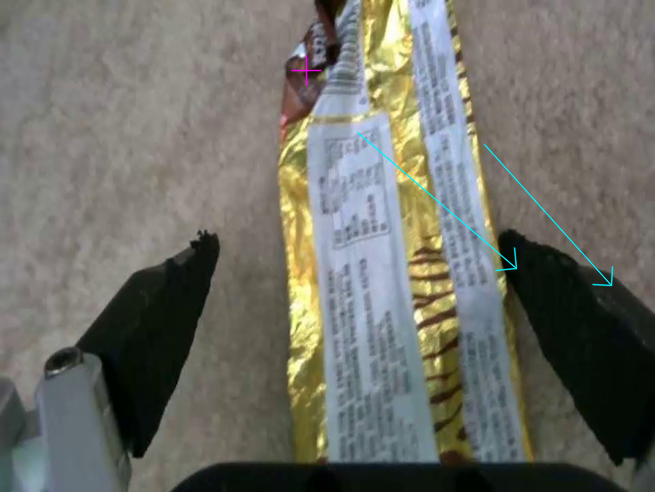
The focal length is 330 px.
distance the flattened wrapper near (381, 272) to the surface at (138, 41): 0.155 m
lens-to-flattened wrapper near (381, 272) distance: 0.116 m
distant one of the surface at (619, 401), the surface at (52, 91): the surface at (52, 91)
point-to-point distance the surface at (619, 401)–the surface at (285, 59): 0.145 m
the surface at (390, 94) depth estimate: 0.125 m
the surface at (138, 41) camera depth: 0.169 m
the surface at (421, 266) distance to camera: 0.112 m
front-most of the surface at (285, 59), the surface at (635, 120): the surface at (635, 120)
